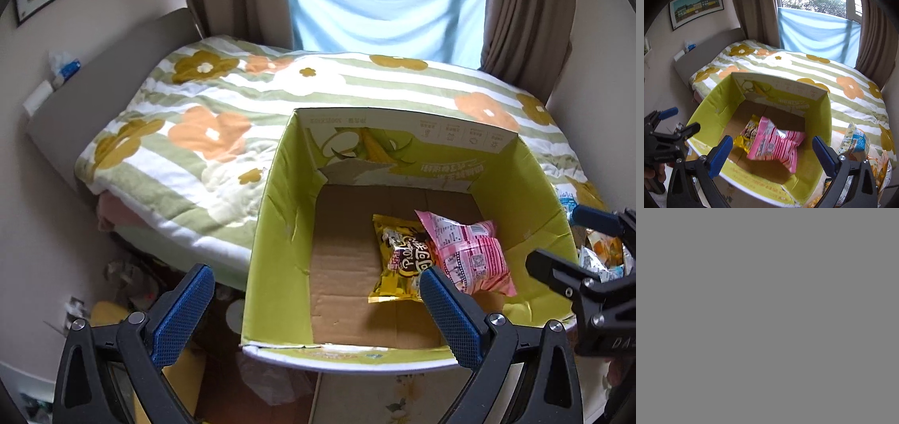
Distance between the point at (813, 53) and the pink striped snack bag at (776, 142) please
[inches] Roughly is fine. 53 inches
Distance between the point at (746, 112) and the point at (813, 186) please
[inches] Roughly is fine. 12 inches
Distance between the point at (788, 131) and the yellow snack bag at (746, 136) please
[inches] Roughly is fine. 4 inches
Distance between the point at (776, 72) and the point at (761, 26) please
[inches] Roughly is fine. 39 inches
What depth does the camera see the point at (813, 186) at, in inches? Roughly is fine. 5 inches
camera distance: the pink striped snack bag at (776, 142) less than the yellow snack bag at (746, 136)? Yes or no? yes
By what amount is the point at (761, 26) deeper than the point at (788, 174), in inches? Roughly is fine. 34 inches
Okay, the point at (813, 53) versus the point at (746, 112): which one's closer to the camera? the point at (746, 112)
